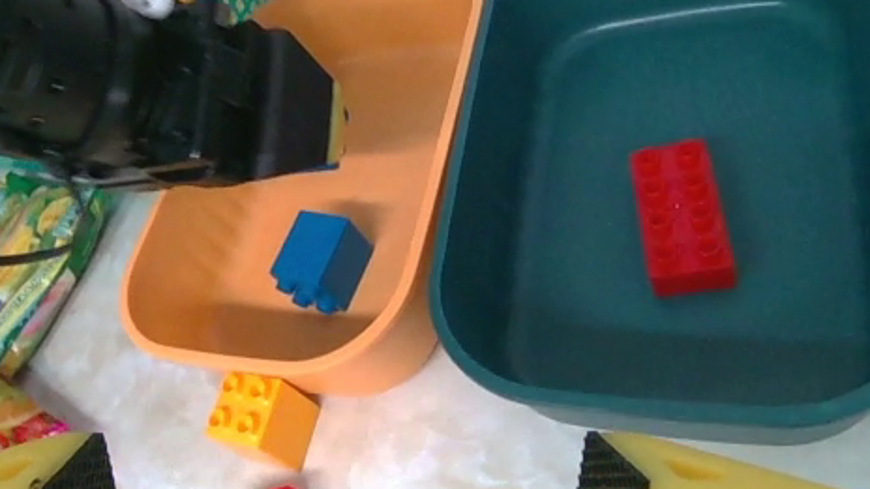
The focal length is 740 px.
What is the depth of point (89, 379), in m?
0.440
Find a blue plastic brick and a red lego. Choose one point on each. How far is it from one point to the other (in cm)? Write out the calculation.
Blue plastic brick: pixel (325, 257), depth ≈ 36.3 cm
Red lego: pixel (683, 225), depth ≈ 30.3 cm
Difference in the image plane ≈ 15.0 cm
Depth difference = 36.3 − 30.3 = 6.0 cm
Total distance = √(difference in the image plane² + depth difference²) = √(15.0² + 6.0²) = 16.2 cm
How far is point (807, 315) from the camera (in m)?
0.280
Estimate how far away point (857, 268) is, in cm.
28.0
